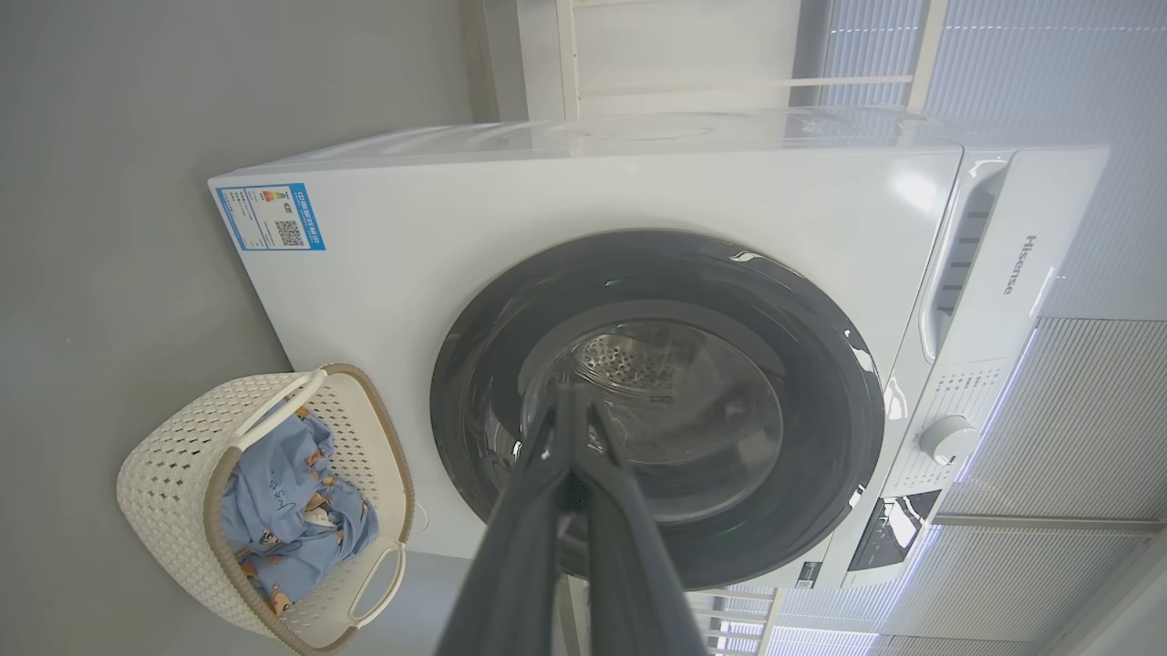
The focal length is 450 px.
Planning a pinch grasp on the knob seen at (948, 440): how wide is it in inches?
2.1 inches
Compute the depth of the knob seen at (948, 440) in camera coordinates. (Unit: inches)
18.0 inches
